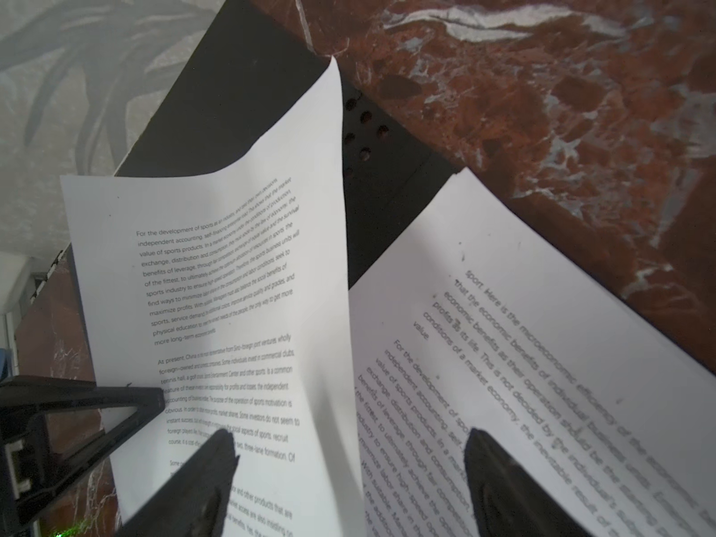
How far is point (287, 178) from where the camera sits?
0.187 m

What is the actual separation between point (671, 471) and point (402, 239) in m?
0.124

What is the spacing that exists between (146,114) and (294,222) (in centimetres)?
33.0

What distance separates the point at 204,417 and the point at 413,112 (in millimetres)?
219

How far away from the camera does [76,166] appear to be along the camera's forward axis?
1.180ft

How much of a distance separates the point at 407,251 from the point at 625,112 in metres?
0.106

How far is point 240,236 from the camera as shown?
7.83 inches

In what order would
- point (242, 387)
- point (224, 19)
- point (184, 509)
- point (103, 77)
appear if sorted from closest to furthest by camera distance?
point (184, 509) → point (242, 387) → point (224, 19) → point (103, 77)

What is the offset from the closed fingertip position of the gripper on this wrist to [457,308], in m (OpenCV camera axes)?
(0.050, -0.034, 0.046)

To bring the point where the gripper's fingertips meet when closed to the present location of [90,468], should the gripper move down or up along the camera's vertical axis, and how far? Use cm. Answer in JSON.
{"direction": "down", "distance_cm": 5.7}

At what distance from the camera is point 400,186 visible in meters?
0.168

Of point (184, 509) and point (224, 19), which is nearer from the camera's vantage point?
point (184, 509)

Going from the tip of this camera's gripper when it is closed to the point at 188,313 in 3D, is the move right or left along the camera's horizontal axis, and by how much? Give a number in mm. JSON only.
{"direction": "left", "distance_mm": 112}

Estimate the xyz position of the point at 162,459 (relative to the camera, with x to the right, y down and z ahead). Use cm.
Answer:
(-13.4, 12.2, 20.0)

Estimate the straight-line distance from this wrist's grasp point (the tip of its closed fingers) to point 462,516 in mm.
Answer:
76

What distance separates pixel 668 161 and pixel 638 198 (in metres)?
0.016

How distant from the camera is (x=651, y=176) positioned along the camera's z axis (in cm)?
12.6

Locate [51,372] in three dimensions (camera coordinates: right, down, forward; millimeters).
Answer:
(-320, 101, 301)

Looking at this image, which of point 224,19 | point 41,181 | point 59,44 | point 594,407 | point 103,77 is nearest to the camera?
point 594,407

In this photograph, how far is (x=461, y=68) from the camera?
167mm

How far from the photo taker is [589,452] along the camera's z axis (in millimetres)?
115

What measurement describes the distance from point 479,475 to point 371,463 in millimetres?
76

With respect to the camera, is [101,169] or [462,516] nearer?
[462,516]

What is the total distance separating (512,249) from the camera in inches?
5.25

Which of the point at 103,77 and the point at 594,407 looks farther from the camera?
the point at 103,77

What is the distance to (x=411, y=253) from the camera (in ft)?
0.493

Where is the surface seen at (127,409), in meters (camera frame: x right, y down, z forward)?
(-0.149, 0.085, 0.188)
